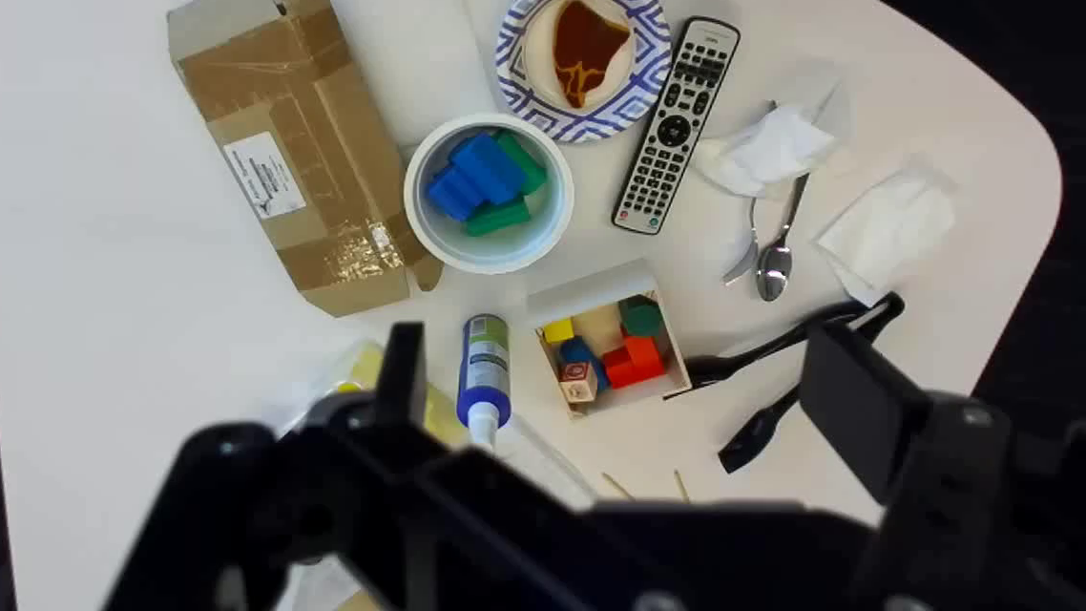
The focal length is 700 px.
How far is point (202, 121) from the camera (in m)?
0.681
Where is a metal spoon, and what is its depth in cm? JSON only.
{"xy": [774, 274], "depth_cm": 71.5}
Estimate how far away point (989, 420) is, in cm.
11.4
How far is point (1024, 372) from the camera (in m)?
1.685
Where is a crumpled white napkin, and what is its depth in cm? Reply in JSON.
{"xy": [780, 148], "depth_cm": 63.5}
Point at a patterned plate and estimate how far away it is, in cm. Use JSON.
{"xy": [516, 67], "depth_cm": 62.7}
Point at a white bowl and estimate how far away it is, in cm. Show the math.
Pixel: (556, 220)
Edges: (404, 194), (574, 194)
Apparent span = 574 - 404 = 170 px
True span ≈ 15.6 cm
Depth = focal length × true span / apparent span = 700 × 15.6 / 170 = 64.2 cm
